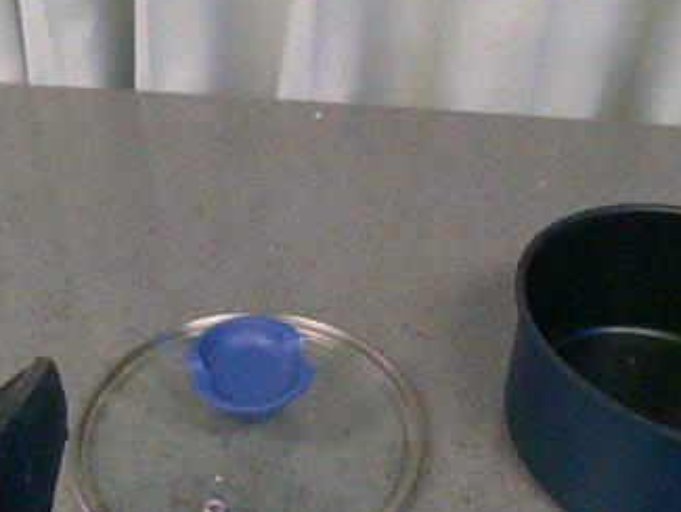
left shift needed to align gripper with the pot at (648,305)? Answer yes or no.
No.
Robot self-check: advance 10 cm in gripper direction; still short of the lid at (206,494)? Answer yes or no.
Yes.
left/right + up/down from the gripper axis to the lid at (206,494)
It's 2.3 in left and 9.0 in down.
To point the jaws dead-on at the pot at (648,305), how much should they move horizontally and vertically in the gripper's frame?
It's 7.0 in right and 8.1 in down.
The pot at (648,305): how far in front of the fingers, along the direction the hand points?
11.8 in more.
